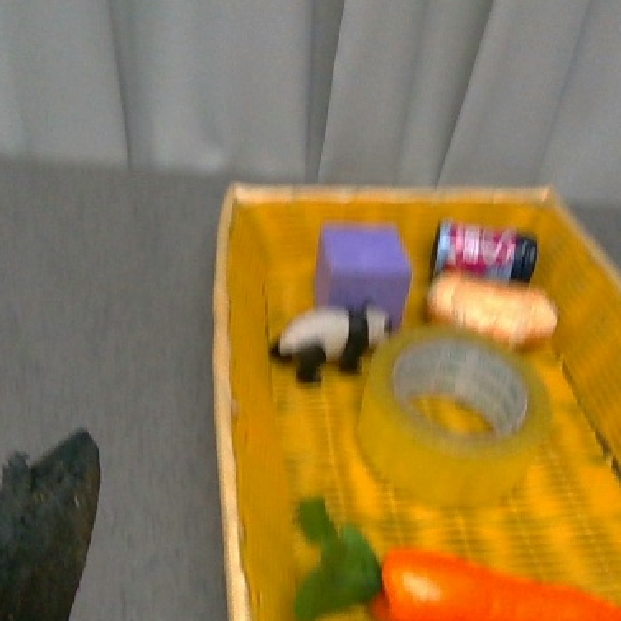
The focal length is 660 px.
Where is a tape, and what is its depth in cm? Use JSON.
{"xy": [445, 466], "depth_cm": 37.3}
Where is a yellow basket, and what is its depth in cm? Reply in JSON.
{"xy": [574, 524], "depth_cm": 39.6}
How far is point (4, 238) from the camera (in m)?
0.58
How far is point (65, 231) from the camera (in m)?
0.59
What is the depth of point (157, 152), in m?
0.69
